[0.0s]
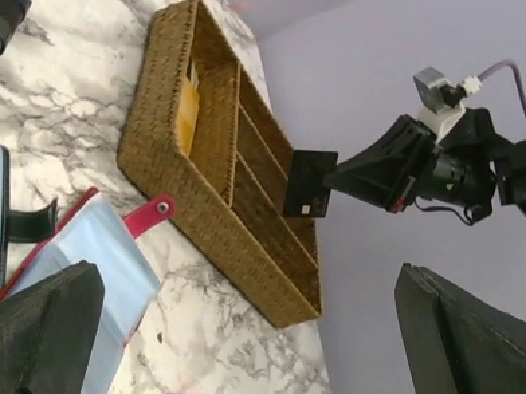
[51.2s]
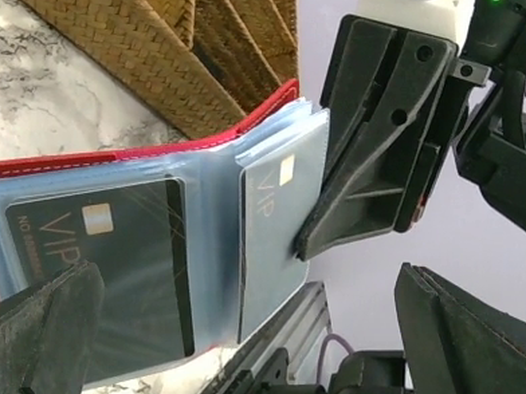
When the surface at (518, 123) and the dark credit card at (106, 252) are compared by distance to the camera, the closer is the dark credit card at (106, 252).
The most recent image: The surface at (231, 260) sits 0.196 m from the camera.
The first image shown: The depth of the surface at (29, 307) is 0.110 m.
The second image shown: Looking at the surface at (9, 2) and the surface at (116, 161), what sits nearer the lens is the surface at (116, 161).
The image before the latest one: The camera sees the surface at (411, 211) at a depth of 0.858 m.
